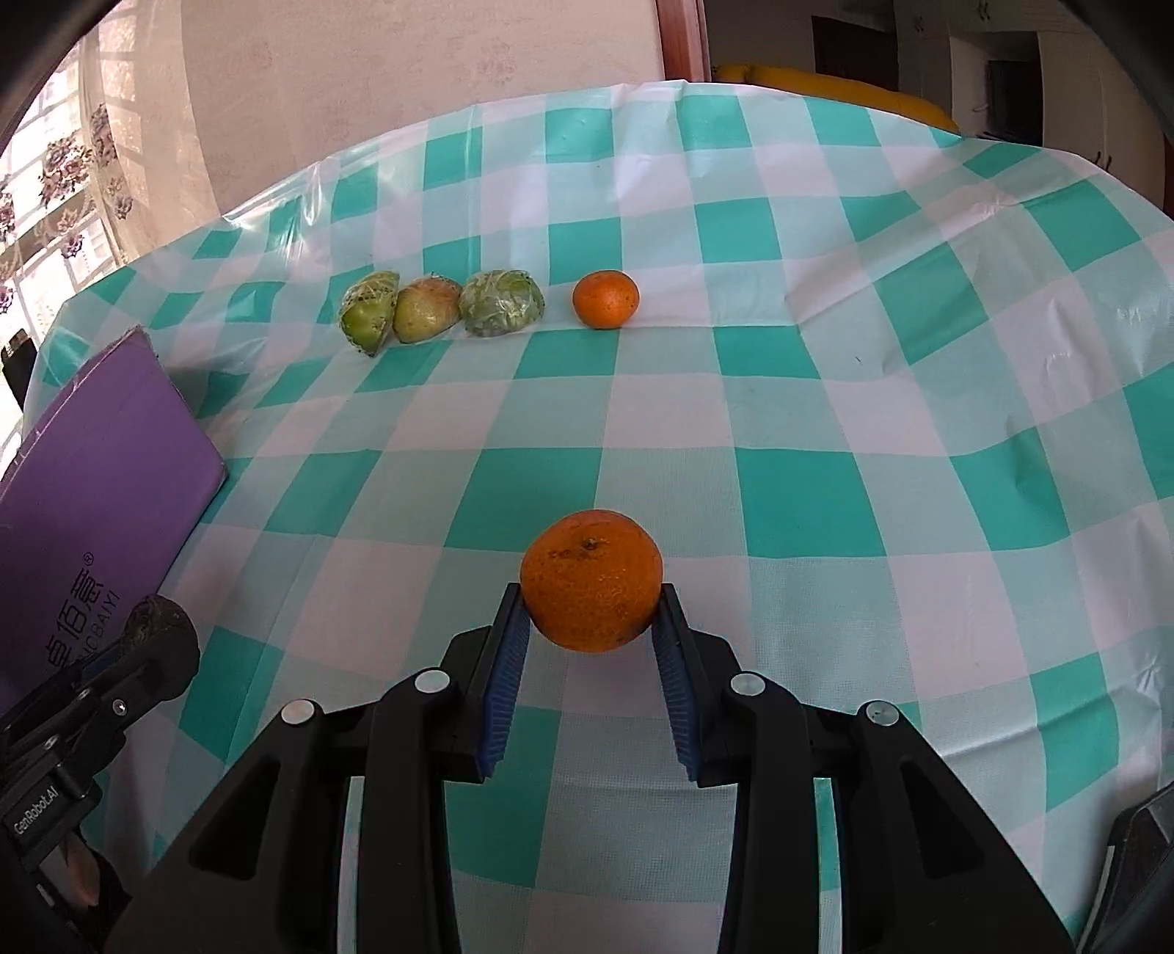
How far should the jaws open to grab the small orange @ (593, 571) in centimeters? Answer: 3.6 cm
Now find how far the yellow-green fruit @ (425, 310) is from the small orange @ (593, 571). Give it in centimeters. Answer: 26.6 cm
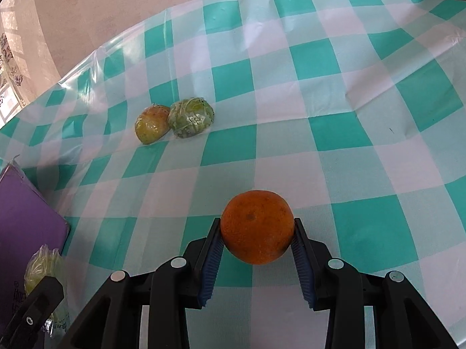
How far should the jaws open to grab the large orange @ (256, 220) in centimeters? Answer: 3.9 cm
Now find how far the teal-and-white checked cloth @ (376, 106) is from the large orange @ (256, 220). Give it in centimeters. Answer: 18.1 cm
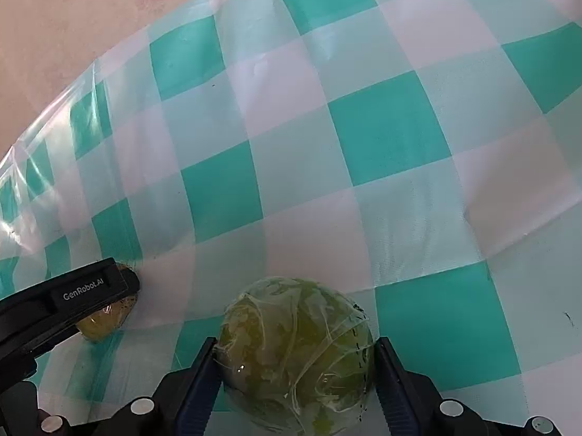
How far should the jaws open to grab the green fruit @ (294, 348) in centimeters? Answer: 5.2 cm
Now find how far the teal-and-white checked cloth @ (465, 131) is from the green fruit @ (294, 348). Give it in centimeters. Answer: 13.8 cm
